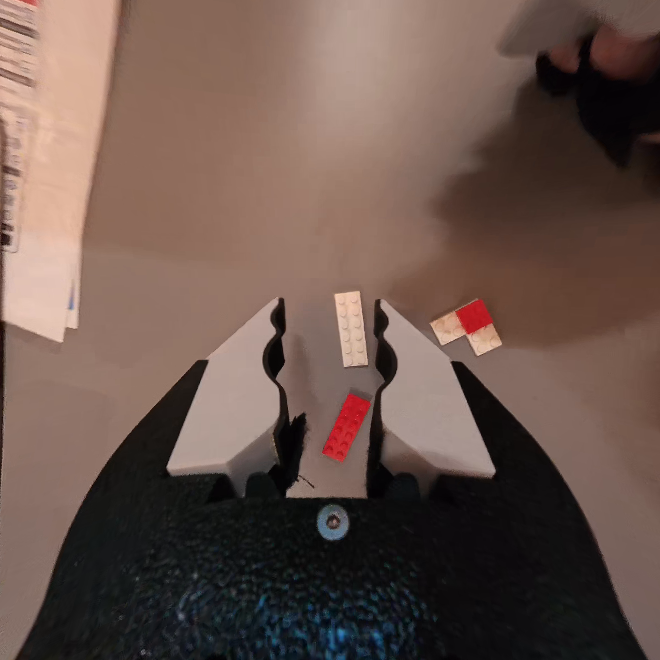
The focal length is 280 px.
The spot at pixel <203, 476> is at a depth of 60 mm.
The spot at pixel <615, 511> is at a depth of 182 mm.
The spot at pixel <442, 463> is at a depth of 63 mm.
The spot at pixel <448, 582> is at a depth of 43 mm.
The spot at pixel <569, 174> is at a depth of 154 mm.
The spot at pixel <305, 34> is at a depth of 156 mm.
